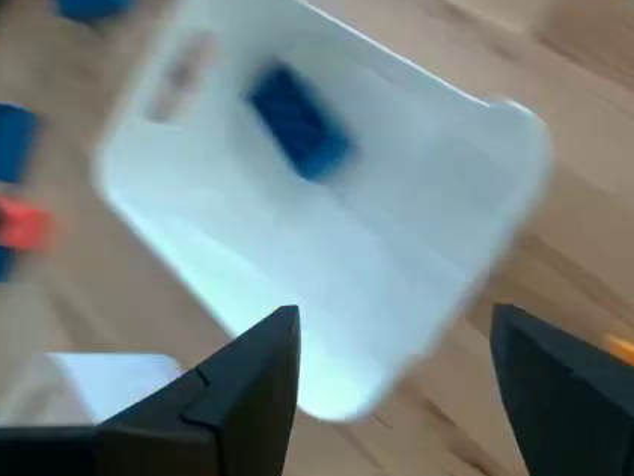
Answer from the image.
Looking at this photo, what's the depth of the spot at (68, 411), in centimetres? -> about 31 cm
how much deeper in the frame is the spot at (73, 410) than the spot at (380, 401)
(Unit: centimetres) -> about 6 cm
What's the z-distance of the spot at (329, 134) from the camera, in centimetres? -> about 26 cm
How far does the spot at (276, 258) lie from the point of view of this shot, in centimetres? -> about 30 cm
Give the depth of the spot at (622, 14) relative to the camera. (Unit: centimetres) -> about 22 cm
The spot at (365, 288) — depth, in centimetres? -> about 27 cm
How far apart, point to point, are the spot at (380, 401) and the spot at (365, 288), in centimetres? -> about 6 cm
